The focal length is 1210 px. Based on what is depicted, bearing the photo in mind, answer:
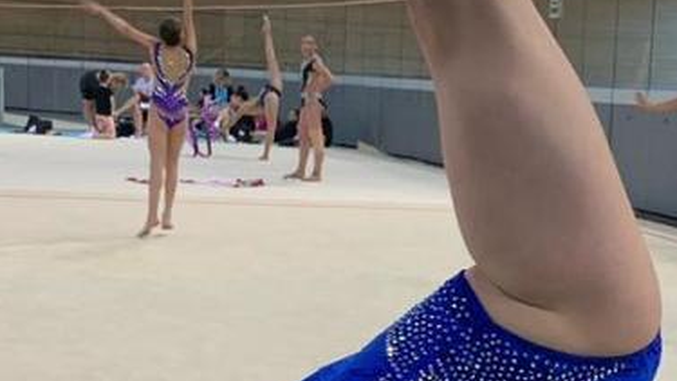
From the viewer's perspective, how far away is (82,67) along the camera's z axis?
2837 cm

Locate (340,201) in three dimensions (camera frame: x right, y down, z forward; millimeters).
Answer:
(29, 113, 12564)

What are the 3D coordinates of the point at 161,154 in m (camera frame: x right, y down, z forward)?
(-1.31, -0.27, 9.40)

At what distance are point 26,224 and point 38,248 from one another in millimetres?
1325

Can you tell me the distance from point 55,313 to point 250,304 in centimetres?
100

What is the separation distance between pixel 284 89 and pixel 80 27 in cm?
530

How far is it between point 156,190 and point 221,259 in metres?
1.28

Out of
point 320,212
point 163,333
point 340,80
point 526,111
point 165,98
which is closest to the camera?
point 526,111

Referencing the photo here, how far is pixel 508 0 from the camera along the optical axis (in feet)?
4.40

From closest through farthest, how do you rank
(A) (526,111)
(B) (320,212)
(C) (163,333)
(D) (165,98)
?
(A) (526,111)
(C) (163,333)
(D) (165,98)
(B) (320,212)

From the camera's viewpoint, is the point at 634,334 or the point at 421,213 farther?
the point at 421,213

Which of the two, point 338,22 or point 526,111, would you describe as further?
point 338,22

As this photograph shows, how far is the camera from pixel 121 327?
592 cm

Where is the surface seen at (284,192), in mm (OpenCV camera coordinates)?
(-569, 22, 13336)

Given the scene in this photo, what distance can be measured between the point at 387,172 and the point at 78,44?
531 inches

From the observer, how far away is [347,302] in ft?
22.2

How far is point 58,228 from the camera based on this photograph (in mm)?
9606

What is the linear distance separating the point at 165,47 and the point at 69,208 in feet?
7.15

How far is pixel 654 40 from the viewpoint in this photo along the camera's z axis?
13.0 metres

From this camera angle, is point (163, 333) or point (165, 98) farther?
point (165, 98)

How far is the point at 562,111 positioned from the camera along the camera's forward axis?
134cm

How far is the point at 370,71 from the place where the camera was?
22.5m

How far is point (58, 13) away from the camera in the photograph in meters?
29.1
